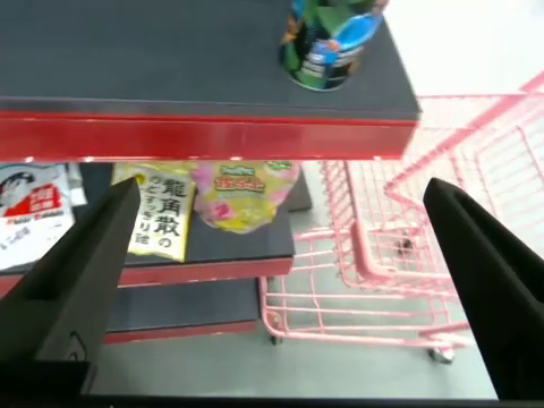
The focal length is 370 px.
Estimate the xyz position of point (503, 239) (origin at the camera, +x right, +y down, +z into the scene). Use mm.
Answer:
(60, 9, 100)

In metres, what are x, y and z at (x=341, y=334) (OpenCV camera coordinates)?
(0.206, 0.393, 1.126)

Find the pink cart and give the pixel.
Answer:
(525, 135)

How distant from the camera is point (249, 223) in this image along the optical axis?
68.1 centimetres

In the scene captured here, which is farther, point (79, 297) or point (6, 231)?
point (6, 231)

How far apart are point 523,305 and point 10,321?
0.105 meters

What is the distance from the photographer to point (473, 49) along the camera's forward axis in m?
2.078

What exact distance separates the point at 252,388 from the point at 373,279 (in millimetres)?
714

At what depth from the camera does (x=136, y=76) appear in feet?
0.927

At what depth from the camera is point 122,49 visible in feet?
0.964

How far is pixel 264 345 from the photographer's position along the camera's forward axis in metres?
1.102

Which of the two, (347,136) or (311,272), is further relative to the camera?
(311,272)

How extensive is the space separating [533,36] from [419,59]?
82.7 centimetres

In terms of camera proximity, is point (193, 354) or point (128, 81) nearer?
point (128, 81)

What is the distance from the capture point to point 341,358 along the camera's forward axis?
3.715ft

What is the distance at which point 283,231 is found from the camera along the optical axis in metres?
0.727

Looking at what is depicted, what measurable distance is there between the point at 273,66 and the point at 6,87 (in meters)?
0.205

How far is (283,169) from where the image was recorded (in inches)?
22.73
